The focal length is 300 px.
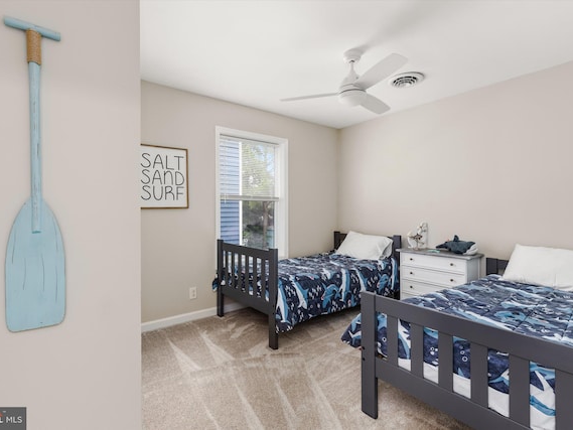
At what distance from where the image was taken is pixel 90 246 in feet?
2.69

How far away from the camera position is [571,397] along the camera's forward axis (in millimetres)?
1119

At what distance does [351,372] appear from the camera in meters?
2.22

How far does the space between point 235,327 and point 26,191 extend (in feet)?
8.31

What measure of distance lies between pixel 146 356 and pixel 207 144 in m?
2.12

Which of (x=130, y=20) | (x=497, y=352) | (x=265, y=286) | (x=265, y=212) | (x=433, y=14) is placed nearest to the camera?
(x=130, y=20)

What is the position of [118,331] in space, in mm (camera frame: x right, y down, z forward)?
(-490, 339, 865)

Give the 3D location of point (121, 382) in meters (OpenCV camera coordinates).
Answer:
(-0.48, 0.49, 0.87)

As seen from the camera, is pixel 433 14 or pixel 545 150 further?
pixel 545 150

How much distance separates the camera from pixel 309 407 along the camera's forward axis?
5.97 ft

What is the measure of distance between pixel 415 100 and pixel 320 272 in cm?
221

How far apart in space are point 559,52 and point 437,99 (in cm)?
109

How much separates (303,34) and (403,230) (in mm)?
2602

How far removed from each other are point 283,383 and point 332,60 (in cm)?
250

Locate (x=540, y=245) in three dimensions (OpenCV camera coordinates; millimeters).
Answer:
(2264, 269, 2760)

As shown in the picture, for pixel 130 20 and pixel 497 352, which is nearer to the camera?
pixel 130 20

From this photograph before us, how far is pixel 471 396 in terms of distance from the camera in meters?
1.37

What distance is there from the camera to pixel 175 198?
10.00ft

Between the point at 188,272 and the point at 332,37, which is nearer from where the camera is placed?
the point at 332,37

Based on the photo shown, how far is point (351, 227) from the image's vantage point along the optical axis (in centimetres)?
441

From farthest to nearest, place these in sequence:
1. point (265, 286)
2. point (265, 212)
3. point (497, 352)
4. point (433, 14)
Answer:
point (265, 212) → point (265, 286) → point (433, 14) → point (497, 352)

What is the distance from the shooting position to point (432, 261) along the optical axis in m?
3.17

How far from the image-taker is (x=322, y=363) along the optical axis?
7.68ft
